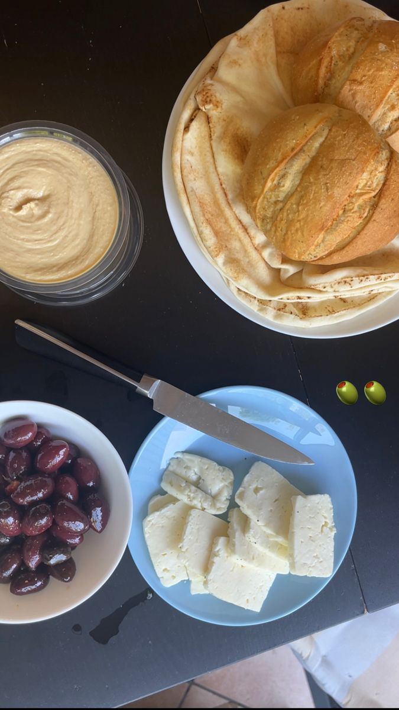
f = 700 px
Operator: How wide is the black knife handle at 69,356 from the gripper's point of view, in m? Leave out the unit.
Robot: 0.019
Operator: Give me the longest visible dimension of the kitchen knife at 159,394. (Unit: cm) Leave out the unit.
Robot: 24.9
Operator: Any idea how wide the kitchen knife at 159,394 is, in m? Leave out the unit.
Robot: 0.021
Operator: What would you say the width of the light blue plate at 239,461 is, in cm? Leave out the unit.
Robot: 18.8
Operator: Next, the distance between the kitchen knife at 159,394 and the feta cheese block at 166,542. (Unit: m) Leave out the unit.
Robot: 0.115
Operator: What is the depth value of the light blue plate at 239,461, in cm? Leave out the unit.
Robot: 55.9
